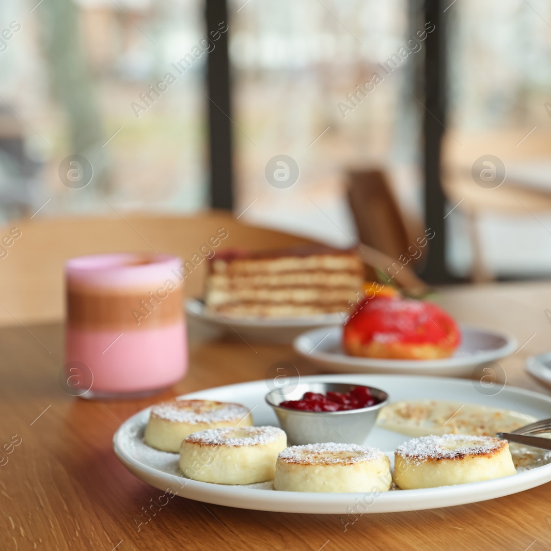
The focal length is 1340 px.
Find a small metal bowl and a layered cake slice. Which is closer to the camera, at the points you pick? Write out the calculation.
Small metal bowl: at (325, 420), depth: about 73.9 cm
Layered cake slice: at (283, 282), depth: about 118.9 cm
Comparison: 73.9 < 118.9
Closer to the camera: small metal bowl
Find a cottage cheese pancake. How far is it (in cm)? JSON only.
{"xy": [451, 461], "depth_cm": 66.7}
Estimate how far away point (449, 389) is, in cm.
85.5
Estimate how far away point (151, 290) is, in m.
0.909
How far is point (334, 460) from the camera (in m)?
0.665
